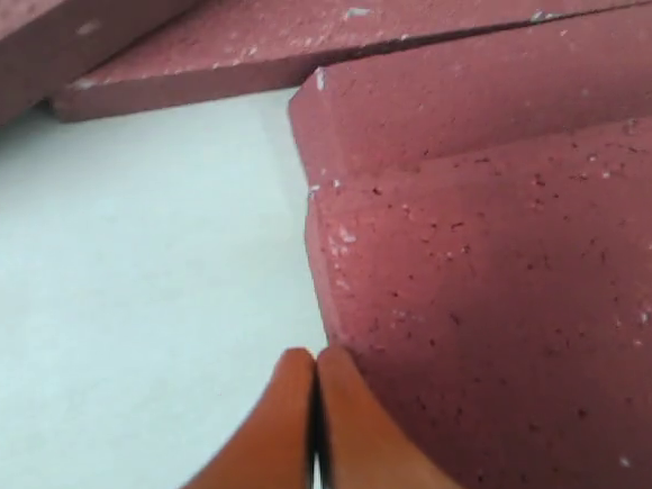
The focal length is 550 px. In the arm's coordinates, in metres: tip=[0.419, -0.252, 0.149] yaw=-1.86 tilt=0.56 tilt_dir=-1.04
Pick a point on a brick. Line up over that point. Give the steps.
Brick: at (15, 50)
Going straight down, the gripper lands at: (185, 322)
Error right in the picture ≈ -0.066 m
Error up in the picture ≈ 0.091 m
Picture right, in the arm's axes = (cos(yaw), sin(yaw)) = (cos(-1.86), sin(-1.86)) = (-0.285, -0.958)
Picture up, in the arm's axes = (-sin(yaw), cos(yaw)) = (0.958, -0.285)
Move = error right · picture right + error up · picture up = -0.066 · (-0.285, -0.958) + 0.091 · (0.958, -0.285) = (0.106, 0.037) m
Target = tip + move = (0.419, -0.252) + (0.106, 0.037) = (0.525, -0.215) m
Distance to move = √(0.106² + 0.037²) = 0.112 m
Lined up already (within 0.02 m)? 0.112 ≥ 0.02, so no
